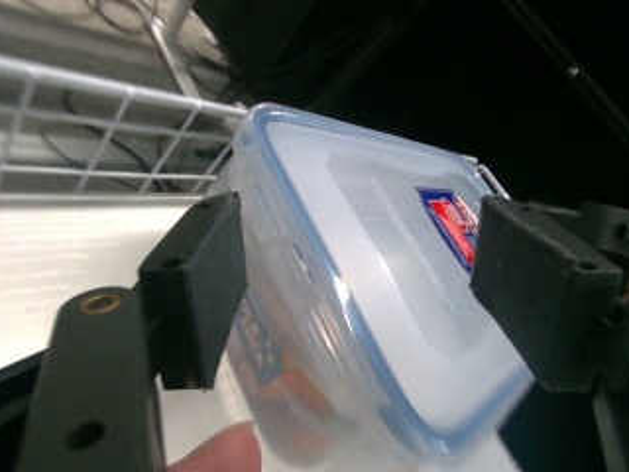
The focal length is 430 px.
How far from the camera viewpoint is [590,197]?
3.379 feet

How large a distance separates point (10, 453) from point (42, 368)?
0.02 metres

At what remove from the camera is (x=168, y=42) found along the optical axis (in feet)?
5.36

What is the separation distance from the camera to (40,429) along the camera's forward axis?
0.05 metres

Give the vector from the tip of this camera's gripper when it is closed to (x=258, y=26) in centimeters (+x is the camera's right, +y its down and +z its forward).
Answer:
(-24.4, -88.1, 170.2)

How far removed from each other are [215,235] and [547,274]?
0.07 meters

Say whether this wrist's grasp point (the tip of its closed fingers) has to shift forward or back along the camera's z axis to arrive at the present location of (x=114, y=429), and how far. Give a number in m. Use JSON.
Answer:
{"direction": "back", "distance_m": 0.055}

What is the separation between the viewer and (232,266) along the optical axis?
101mm

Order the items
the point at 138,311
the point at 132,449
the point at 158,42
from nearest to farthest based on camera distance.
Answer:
the point at 132,449
the point at 138,311
the point at 158,42

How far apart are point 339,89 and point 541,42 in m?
0.65

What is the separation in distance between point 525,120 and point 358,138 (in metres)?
1.05

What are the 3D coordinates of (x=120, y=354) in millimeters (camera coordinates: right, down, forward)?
(-28, 18, 64)

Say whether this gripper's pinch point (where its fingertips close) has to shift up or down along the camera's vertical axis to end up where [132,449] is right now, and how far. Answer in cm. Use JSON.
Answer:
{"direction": "down", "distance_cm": 2.8}

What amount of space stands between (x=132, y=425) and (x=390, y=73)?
1447 millimetres

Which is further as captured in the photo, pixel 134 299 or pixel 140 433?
pixel 134 299

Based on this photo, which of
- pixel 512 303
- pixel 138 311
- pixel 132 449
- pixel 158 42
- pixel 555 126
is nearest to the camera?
pixel 132 449

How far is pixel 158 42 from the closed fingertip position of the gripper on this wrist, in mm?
1799

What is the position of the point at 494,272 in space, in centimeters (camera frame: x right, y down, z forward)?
(4.4, 0.9, 10.2)

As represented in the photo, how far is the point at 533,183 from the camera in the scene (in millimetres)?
1102

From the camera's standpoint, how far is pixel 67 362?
0.205ft

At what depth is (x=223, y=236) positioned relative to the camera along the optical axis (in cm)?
9.5

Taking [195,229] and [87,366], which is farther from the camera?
[195,229]

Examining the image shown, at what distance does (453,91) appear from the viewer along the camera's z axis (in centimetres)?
123.2

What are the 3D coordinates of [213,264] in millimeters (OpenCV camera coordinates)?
(-21, 6, 89)

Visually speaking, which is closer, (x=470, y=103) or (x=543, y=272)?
(x=543, y=272)

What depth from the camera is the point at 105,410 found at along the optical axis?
0.180 feet

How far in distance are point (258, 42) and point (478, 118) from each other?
1.06 meters
